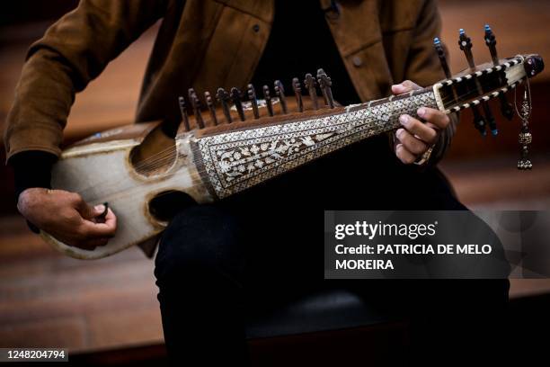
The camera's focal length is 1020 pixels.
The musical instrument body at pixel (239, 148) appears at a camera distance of 1.47 meters.
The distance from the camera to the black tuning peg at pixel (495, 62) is 1.38 meters.
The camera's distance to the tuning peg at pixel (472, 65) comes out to 1.39 meters.
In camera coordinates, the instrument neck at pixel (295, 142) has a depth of 1.46 meters.
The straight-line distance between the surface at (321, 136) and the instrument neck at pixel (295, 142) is 0.04 meters.
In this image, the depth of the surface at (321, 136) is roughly 1.45 meters.
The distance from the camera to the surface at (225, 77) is 1.64 meters.
